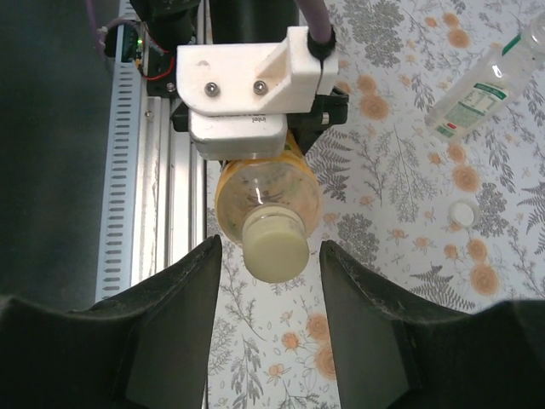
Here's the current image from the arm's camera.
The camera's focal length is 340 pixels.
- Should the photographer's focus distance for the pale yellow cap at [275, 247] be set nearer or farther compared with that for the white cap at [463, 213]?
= nearer
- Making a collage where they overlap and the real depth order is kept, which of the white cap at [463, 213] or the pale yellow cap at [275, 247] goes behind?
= the white cap
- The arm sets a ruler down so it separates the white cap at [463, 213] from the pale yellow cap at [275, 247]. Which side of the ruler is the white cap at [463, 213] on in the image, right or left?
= right
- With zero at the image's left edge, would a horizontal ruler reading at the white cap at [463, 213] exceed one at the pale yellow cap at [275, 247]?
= yes
